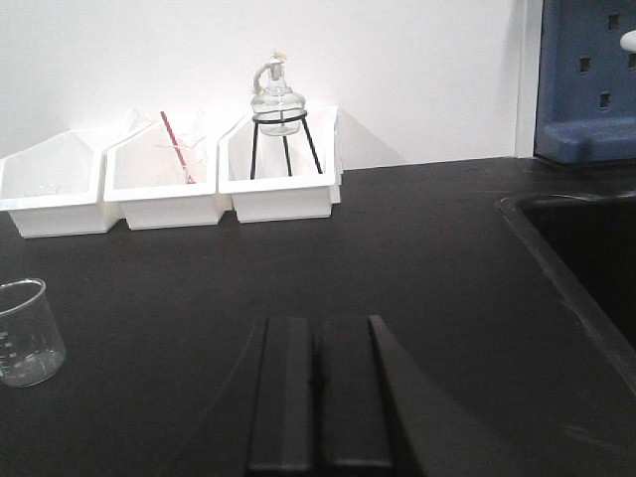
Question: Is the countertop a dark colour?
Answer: Yes, the countertop is black or very dark.

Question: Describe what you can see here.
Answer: A dark countertop stretches out in front of the gripper, with a clear glass beaker on the left. Along the back are three white open bins, one with a thin red object in it, and a glass vessel on a black three-legged stand. On the right there is a dark basin set into the counter and a blue panel against the white wall.

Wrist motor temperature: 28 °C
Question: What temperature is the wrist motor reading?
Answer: The wrist motor is reading 28 °C.

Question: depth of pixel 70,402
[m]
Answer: approximately 0.391 m

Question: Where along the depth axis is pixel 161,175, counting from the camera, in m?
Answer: approximately 0.783 m

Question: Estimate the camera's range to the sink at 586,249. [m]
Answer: approximately 0.616 m

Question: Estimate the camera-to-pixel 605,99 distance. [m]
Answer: approximately 0.796 m

